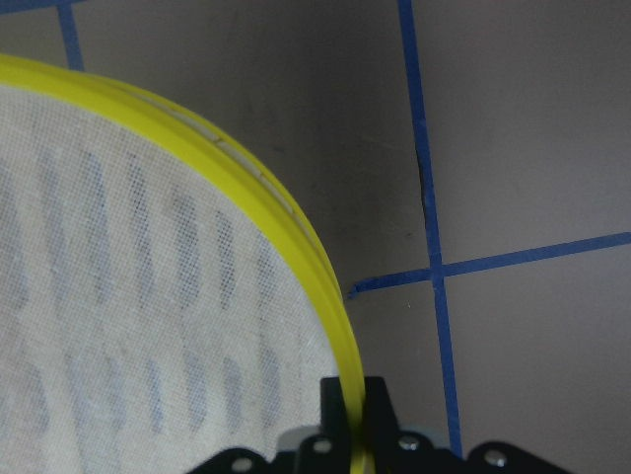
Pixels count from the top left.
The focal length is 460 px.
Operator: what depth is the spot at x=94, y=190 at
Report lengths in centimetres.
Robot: 14.7 cm
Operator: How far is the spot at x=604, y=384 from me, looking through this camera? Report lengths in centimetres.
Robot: 38.7 cm
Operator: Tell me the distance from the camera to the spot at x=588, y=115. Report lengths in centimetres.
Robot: 34.9 cm
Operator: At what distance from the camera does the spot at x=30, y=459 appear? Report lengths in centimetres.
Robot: 17.5 cm
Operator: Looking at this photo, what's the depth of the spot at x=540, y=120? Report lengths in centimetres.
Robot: 34.7 cm
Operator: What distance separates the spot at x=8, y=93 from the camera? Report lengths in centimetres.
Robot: 13.3 cm
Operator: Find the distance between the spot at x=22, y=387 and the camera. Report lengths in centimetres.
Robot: 16.8 cm
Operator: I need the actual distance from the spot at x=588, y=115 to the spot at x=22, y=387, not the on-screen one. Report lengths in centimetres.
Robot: 39.3 cm
